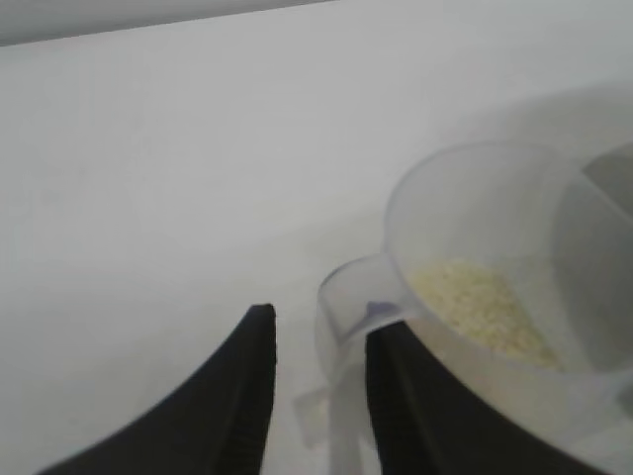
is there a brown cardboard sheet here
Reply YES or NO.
NO.
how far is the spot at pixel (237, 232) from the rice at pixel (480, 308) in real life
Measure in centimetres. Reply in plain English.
approx 10.6 centimeters
